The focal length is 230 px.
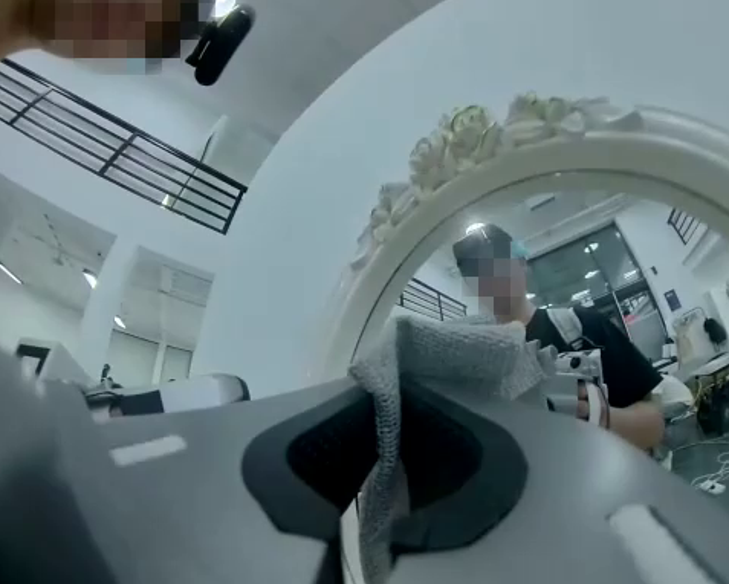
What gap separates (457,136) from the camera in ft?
0.564

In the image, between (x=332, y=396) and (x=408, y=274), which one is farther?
(x=408, y=274)

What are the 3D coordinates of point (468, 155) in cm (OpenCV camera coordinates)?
(9.2, -12.2, 17.2)

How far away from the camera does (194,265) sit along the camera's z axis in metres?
2.067

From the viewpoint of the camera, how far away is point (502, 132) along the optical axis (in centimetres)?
14.7

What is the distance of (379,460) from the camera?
0.324 ft

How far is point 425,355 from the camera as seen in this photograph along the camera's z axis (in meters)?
0.098

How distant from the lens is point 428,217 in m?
0.215

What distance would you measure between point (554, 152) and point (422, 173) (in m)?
0.122

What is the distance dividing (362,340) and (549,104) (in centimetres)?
29.7

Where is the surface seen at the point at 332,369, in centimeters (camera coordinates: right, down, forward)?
(-3.7, 8.8, 26.4)

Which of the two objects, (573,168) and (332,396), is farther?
(573,168)

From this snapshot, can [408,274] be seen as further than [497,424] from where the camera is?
Yes

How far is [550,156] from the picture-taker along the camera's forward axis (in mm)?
131

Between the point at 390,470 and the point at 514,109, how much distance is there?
267 millimetres

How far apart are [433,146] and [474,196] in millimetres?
64

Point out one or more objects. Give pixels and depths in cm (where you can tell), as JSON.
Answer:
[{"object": "cloth", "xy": [436, 356], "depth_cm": 9.7}, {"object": "mirror", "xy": [650, 289]}]

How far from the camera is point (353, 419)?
0.083 meters
